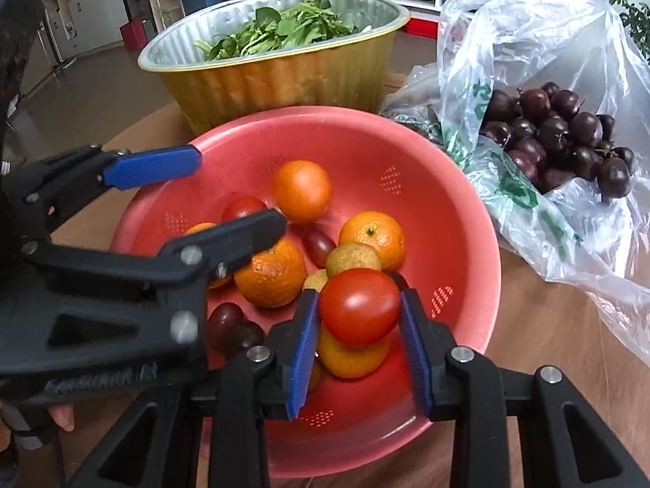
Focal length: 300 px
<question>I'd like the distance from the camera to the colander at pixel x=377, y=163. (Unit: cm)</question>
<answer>About 18.0 cm.</answer>
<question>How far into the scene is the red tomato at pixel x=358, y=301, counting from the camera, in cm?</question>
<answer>About 10.4 cm.</answer>
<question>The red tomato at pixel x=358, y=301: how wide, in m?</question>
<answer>About 0.030 m.</answer>
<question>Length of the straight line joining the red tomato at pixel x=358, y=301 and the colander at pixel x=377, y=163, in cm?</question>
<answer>About 9.9 cm.</answer>
